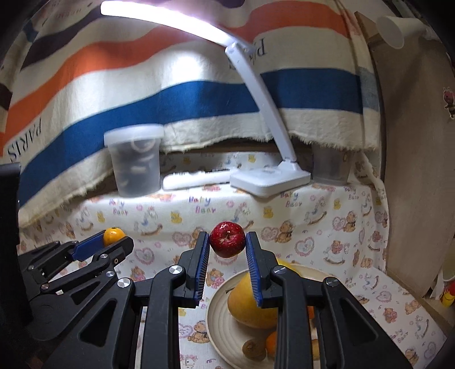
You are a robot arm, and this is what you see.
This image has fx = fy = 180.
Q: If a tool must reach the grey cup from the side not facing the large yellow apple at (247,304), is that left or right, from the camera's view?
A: Right.
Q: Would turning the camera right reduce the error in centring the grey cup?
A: Yes.
